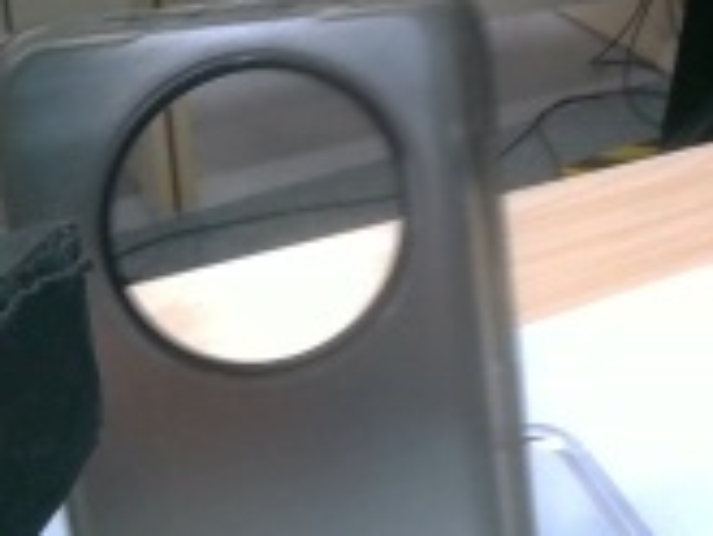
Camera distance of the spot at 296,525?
about 0.167 meters
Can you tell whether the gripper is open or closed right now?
No, only a dark part at the left edge is clearly visible, so I can't tell whether the gripper is open or closed.
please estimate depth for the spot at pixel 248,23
about 0.145 meters
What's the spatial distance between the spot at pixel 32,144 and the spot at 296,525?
about 0.078 meters
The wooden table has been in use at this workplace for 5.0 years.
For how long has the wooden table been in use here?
The wooden table has been in use for 5.0 years.
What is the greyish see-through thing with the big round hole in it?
It looks like a translucent phone case with a round camera cutout.
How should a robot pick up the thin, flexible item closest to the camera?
It should hold it gently by an edge, using only light force so that it doesn't bend too much.
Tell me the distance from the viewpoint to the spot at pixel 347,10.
about 0.149 meters
